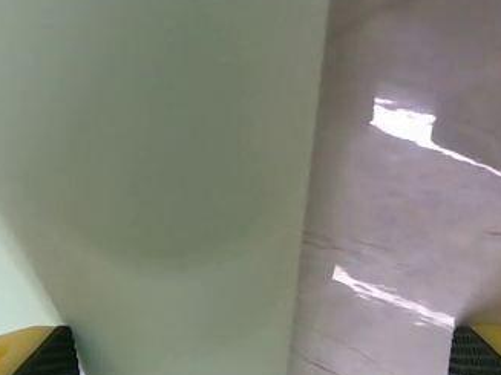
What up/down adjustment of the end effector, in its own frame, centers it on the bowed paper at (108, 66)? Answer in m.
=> Up: 0.04 meters
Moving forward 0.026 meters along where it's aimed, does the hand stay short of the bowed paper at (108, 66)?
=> Nope
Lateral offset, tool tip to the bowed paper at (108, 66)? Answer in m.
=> Left: 0.02 meters
